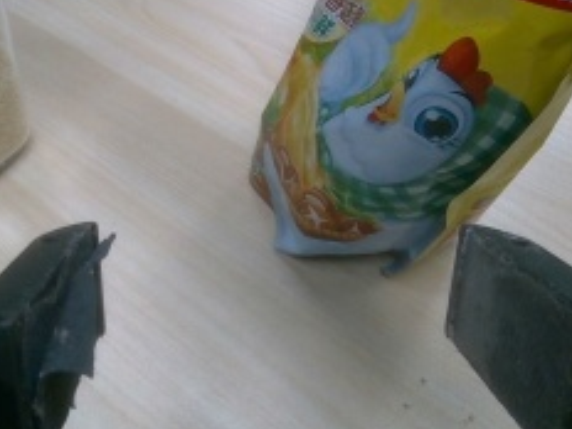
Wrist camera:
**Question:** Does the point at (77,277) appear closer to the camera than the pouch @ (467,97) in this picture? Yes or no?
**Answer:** Yes

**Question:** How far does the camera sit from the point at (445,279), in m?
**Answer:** 0.210 metres

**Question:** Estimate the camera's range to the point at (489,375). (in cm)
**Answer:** 9.3 centimetres

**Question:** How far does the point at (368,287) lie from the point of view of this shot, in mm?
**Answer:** 201 millimetres

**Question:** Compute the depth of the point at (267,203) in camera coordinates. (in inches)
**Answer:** 8.6 inches

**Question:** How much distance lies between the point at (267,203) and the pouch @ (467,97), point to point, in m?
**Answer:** 0.108 metres

